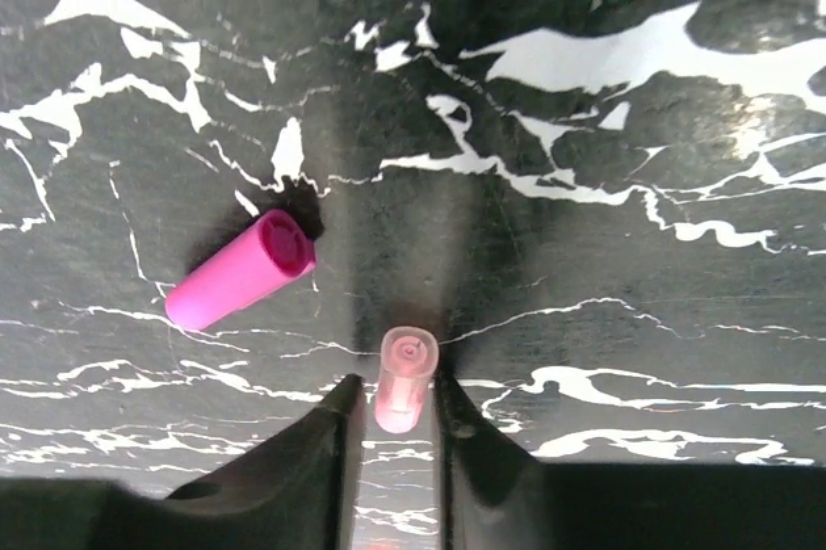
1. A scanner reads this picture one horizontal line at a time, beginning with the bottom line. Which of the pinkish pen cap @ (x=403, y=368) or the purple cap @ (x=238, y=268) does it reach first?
the pinkish pen cap
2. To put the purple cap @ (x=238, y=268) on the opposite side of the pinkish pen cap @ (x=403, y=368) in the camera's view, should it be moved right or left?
right
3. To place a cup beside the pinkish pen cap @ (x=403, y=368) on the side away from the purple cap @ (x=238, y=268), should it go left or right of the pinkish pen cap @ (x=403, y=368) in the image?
right
